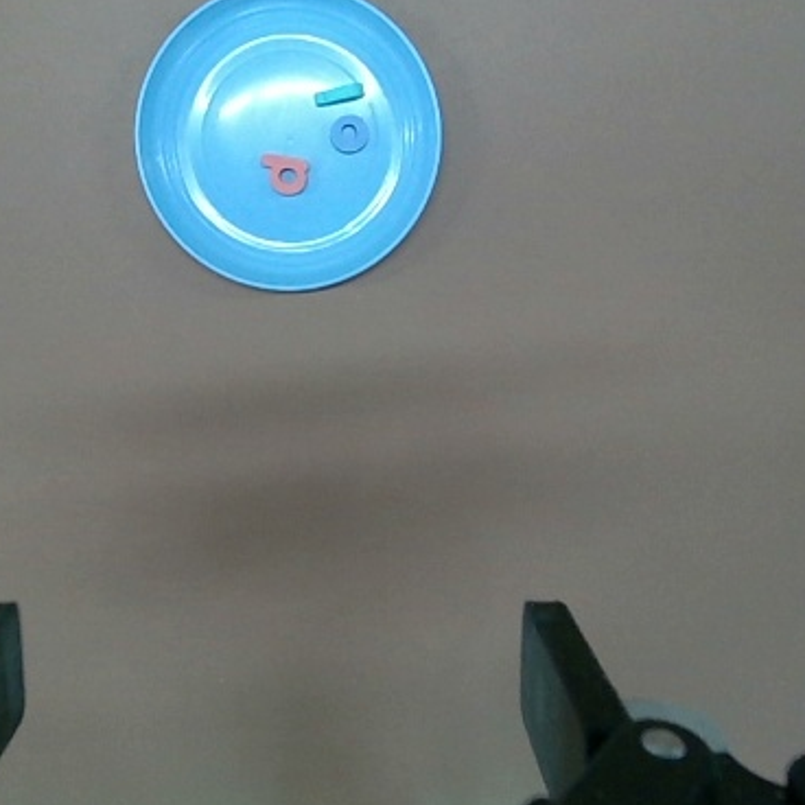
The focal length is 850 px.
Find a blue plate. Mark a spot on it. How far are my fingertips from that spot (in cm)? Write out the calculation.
Where the fingertips would meet: at (275, 621), depth ≈ 16.4 cm
Blue plate: at (215, 217), depth ≈ 56.9 cm
Ahead = object depth − fingertip depth = 56.9 − 16.4 = 40.5 cm
Right of the fingertips ≈ -6.5 cm
Down from the fingertips ≈ -11.8 cm
Straight-line distance = √(ahead² + right² + down²) = √(40.5² + (-6.5)² + (-11.8)²) = 42.7 cm
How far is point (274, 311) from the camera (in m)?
0.587
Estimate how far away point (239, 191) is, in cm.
56.8
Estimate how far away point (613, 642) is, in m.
0.620
